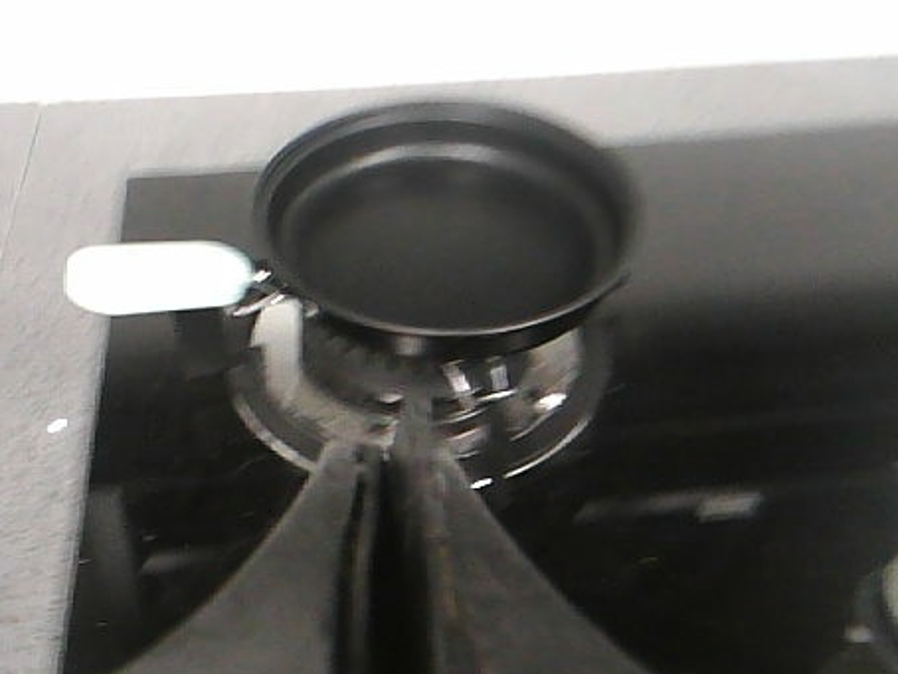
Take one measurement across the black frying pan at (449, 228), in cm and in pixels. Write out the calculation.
True size ≈ 15.5 cm
Edges: (258, 230), (631, 230)
Apparent size = 631 − 258 = 373 px
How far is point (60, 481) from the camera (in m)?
0.408
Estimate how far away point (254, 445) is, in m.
0.420
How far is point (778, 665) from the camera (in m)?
0.348
